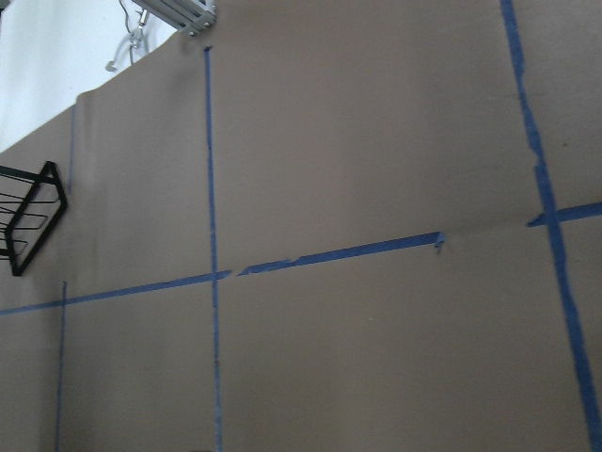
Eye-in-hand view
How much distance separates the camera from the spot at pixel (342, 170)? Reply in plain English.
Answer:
Its depth is about 479mm.
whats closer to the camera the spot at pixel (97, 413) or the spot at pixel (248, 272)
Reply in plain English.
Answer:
The spot at pixel (248, 272), by the look of it.
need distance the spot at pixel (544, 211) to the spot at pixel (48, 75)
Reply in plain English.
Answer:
My estimate is 1346mm.
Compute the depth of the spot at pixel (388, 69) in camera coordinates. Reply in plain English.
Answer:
The spot at pixel (388, 69) sits about 464mm away.
